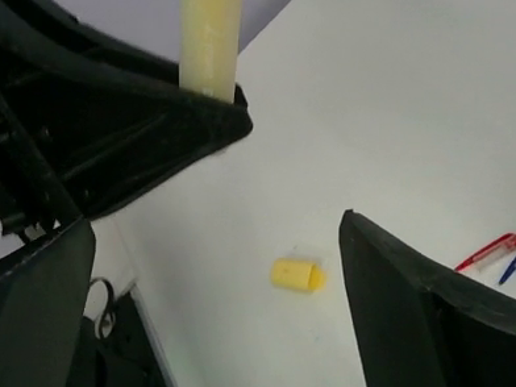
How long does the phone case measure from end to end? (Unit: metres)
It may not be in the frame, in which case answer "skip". skip
